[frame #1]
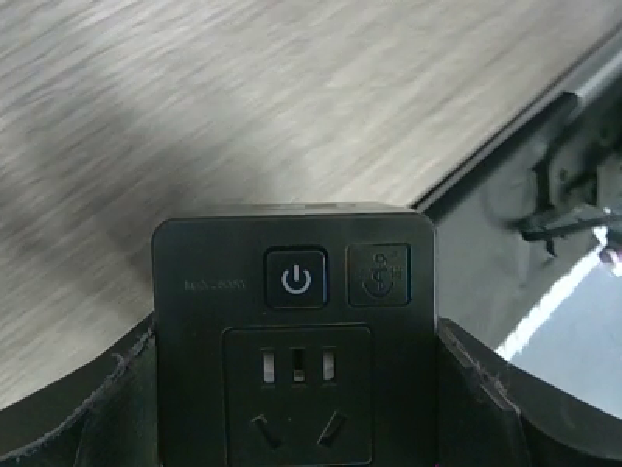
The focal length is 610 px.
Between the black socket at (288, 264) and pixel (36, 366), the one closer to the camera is the black socket at (288, 264).
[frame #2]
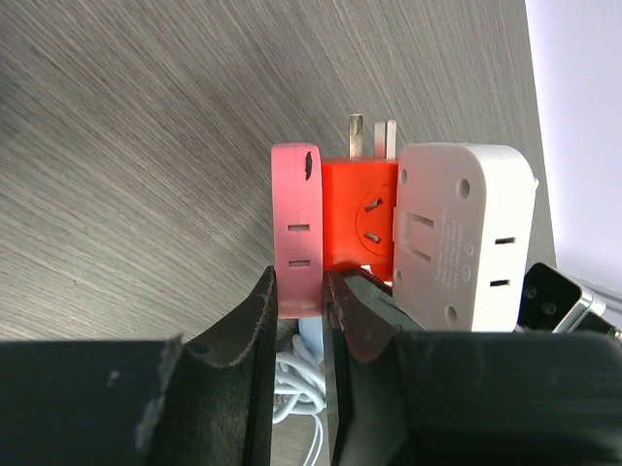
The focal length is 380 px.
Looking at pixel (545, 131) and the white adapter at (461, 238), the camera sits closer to the white adapter at (461, 238).
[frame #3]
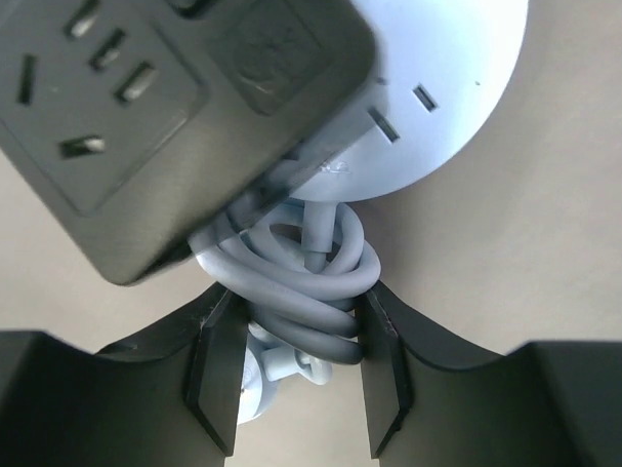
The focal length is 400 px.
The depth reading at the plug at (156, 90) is 6.3 cm.
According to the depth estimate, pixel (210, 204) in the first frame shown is 18.6 cm from the camera.
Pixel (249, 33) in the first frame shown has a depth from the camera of 17.6 cm.
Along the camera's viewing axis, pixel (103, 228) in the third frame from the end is 16.6 cm out.
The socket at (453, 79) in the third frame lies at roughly 9.8 cm from the camera.
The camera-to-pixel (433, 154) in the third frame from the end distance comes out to 25.0 cm.
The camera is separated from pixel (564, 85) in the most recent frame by 12.7 cm.
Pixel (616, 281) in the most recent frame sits 13.8 cm from the camera.
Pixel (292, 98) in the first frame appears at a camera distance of 19.3 cm.
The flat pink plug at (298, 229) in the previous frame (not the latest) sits 13.4 cm from the camera.
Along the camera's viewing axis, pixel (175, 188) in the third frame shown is 6.5 cm out.
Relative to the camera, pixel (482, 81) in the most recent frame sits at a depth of 9.7 cm.
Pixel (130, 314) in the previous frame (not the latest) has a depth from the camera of 22.5 cm.
